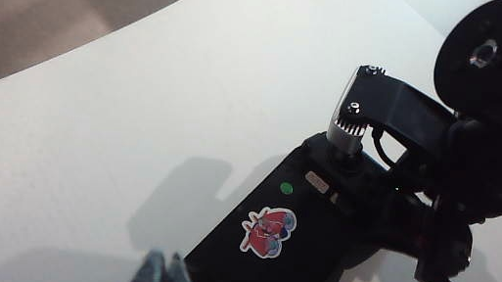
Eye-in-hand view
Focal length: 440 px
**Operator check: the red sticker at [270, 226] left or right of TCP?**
Right.

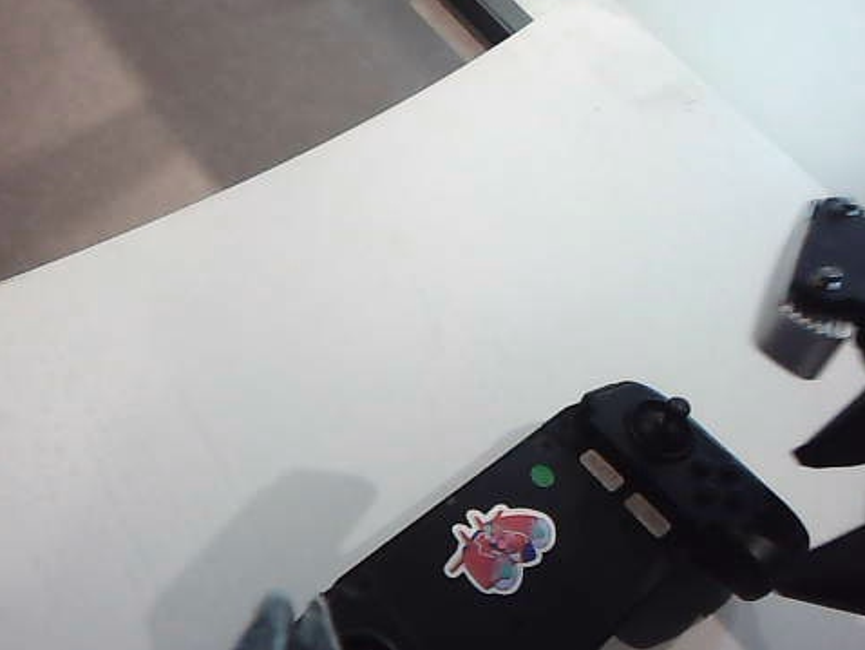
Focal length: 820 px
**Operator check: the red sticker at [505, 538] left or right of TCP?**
Right.

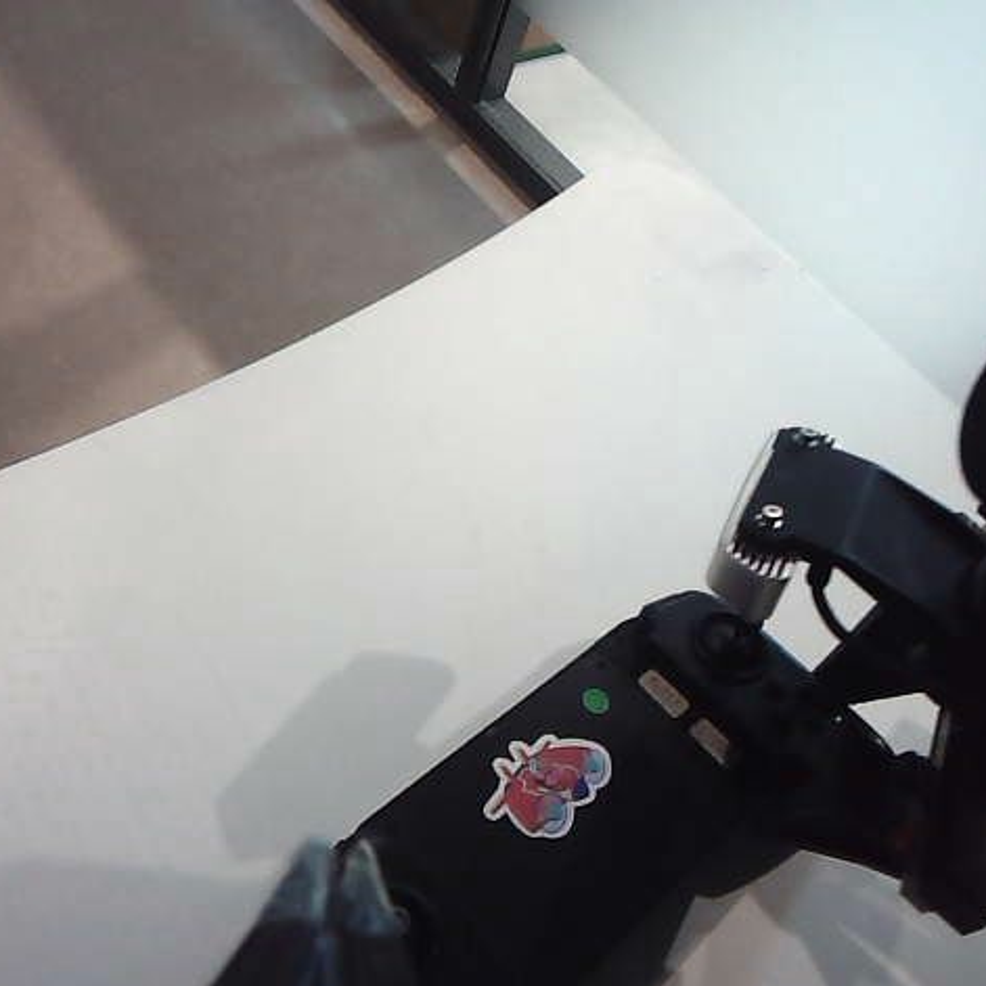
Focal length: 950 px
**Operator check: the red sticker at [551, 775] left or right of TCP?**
Right.

